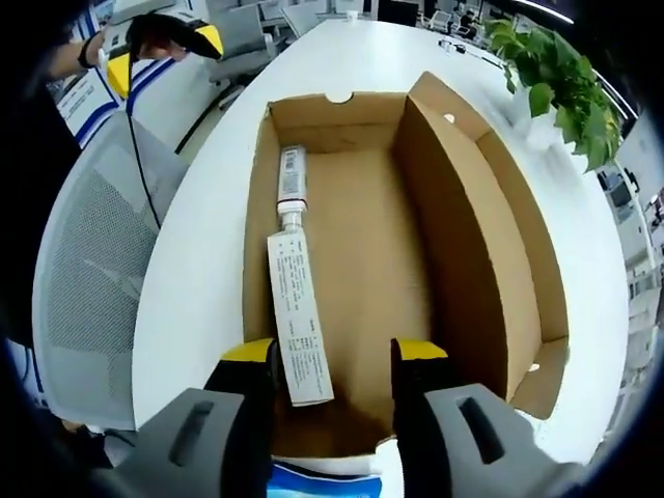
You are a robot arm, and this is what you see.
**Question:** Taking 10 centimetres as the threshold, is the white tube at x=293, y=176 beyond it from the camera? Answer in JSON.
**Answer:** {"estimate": true}

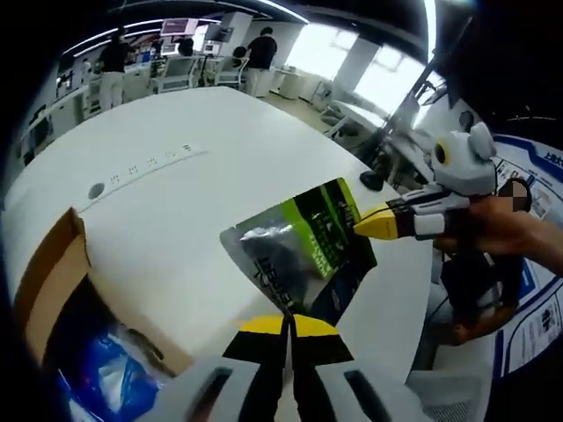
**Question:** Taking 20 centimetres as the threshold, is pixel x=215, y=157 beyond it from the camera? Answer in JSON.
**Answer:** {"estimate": true}

